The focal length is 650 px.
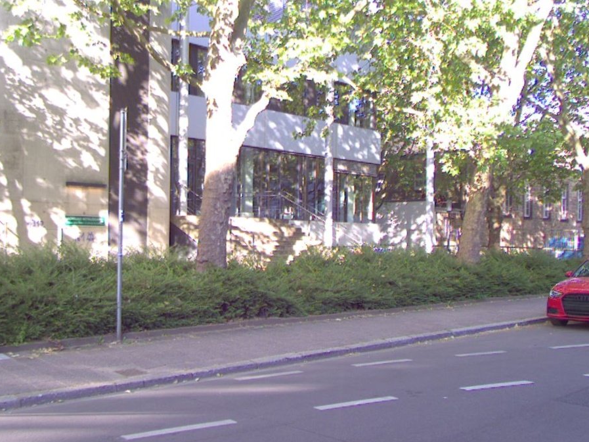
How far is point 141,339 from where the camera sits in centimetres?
921

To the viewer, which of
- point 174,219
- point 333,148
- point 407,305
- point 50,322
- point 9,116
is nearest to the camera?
point 50,322

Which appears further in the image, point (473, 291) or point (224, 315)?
point (473, 291)

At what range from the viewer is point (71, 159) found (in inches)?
677

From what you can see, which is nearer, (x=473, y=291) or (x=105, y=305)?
(x=105, y=305)

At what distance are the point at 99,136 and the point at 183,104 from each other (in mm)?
4150

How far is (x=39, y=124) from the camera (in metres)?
16.5

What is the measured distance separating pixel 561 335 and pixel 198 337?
20.6ft

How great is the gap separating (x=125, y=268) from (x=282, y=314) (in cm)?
296

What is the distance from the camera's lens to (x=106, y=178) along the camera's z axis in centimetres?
1800

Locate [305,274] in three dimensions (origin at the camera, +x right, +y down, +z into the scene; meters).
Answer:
(0.20, 1.04, 13.25)

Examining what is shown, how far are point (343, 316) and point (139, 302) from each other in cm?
441

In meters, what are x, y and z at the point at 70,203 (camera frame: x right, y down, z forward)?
(-6.09, -0.46, 17.16)

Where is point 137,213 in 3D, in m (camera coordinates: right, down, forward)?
(-4.61, -0.20, 18.75)

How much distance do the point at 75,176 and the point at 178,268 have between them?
7263 millimetres

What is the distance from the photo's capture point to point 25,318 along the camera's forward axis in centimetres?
840

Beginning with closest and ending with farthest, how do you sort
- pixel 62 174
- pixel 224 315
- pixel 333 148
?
pixel 224 315
pixel 62 174
pixel 333 148

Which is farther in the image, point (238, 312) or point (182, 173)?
point (182, 173)

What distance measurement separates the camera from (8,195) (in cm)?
1593

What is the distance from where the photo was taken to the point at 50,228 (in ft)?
54.8

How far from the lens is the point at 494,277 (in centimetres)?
1727

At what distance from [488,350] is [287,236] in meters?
13.0

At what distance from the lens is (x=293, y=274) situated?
13.3 metres
